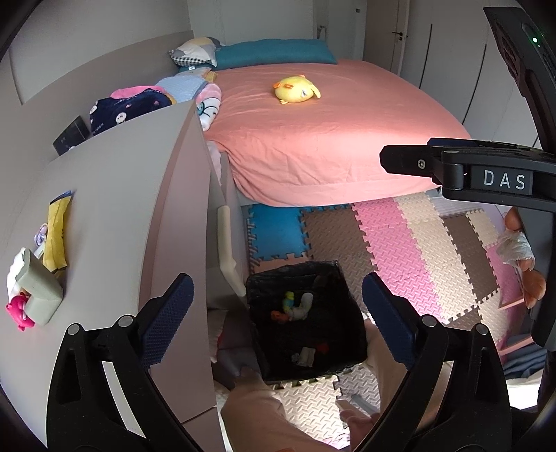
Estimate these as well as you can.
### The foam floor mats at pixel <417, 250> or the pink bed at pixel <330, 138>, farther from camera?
foam floor mats

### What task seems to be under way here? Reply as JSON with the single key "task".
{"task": "clearing small items off the desk into the black bin"}

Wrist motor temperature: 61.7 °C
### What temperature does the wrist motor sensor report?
61.7 °C

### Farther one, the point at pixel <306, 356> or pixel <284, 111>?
pixel <284, 111>

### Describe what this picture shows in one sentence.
A black gripper is held over a dark bin on a patterned foam floor, beside a grey desk with small items on it and a bed with pink sheets.

